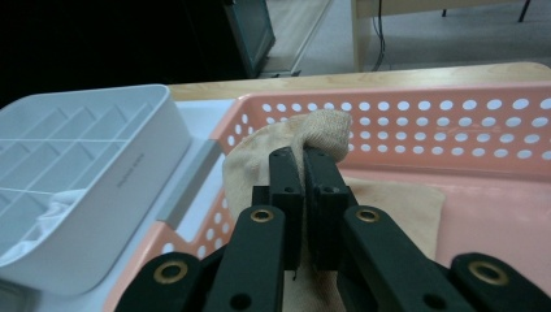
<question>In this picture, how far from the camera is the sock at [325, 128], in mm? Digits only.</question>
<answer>123</answer>
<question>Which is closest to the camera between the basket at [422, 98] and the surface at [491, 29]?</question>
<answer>basket at [422, 98]</answer>
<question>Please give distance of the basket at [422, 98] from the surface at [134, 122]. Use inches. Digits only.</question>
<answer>12.6</answer>
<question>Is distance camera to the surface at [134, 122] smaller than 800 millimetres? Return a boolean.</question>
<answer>true</answer>
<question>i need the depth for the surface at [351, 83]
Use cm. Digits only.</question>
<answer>41.6</answer>
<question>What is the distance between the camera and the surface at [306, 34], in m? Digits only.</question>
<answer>2.184</answer>
